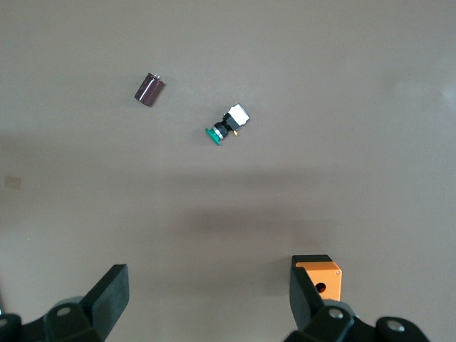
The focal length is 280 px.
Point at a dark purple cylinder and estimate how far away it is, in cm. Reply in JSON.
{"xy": [151, 87], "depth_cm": 48.0}
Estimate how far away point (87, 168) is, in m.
0.52
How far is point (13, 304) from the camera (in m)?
0.56
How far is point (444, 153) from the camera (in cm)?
53.9
